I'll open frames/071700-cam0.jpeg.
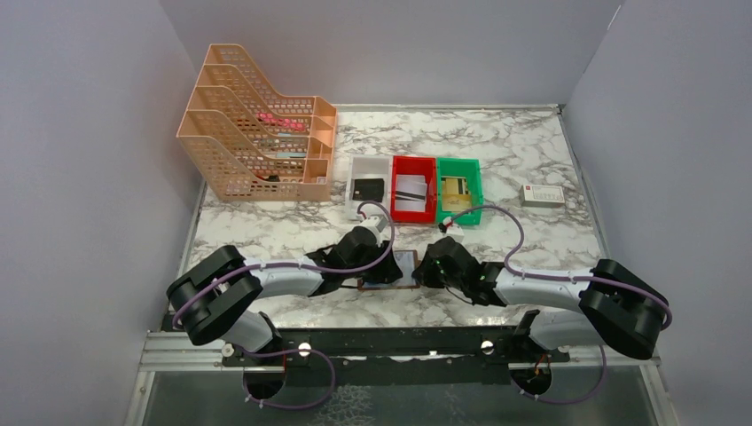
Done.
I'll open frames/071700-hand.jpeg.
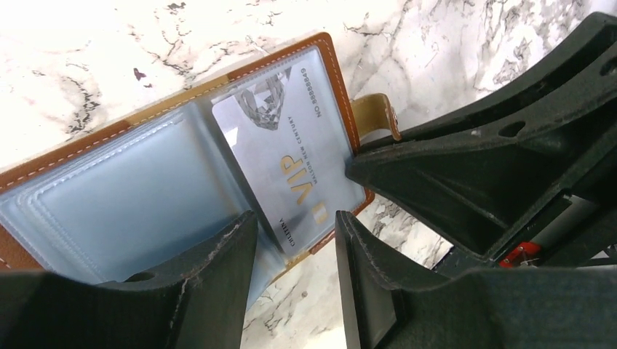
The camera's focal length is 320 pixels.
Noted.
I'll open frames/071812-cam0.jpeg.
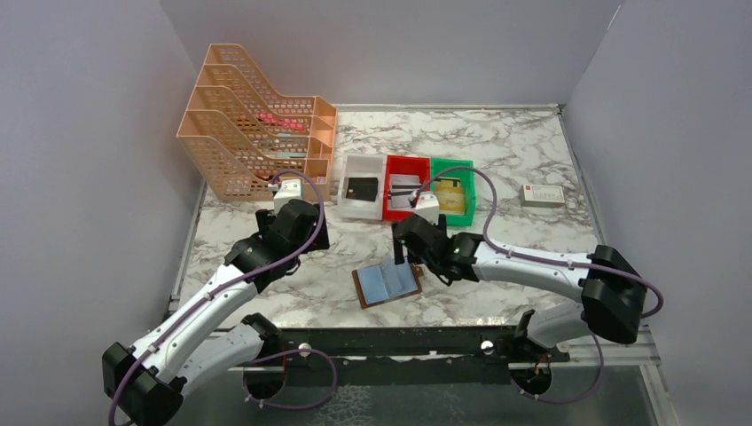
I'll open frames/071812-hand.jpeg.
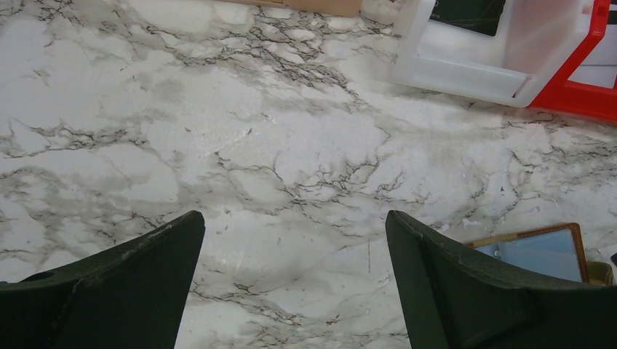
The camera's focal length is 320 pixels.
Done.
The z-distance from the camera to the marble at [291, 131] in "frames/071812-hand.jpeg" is 286 mm.
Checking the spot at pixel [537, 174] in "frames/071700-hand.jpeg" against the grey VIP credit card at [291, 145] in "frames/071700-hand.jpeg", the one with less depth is the spot at pixel [537, 174] in "frames/071700-hand.jpeg".
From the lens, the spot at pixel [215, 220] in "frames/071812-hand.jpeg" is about 283 mm away.
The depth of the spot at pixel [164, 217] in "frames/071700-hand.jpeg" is 126 mm.
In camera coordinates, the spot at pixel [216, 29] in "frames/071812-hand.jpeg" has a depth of 283 mm.
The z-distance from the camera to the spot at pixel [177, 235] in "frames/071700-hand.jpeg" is 130 mm.
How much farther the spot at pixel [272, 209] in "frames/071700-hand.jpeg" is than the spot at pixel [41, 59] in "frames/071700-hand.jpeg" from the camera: 50 mm.
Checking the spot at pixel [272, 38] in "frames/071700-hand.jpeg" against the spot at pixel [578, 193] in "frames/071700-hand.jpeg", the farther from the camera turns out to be the spot at pixel [272, 38] in "frames/071700-hand.jpeg".
